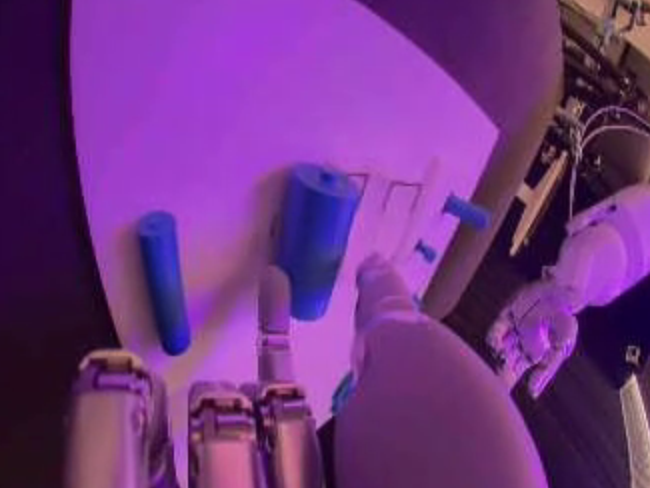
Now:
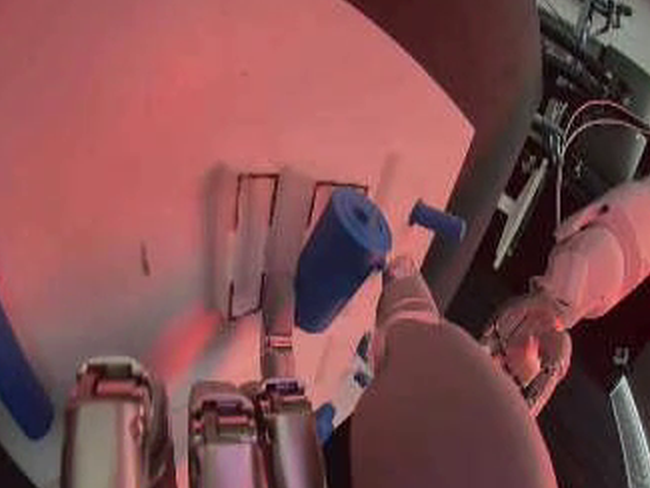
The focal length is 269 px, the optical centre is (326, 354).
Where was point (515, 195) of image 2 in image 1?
[534, 184]
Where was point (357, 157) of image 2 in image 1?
[410, 158]
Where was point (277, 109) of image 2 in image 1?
[365, 122]
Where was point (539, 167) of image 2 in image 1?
[558, 158]
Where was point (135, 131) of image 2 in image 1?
[279, 129]
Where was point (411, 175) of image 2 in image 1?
[446, 171]
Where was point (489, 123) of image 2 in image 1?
[511, 123]
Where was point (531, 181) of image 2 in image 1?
[550, 170]
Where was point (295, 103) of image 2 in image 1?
[376, 118]
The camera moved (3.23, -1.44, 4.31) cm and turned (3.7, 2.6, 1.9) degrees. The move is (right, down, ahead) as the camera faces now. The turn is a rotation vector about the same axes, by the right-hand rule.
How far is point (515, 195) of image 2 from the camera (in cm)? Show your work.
In image 1: (534, 184)
Lens distortion: too large to triangulate
Depth by eye ≈ 121.9 cm
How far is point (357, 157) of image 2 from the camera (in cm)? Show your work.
In image 1: (410, 158)
Lens distortion: too large to triangulate
Depth by eye ≈ 13.8 cm
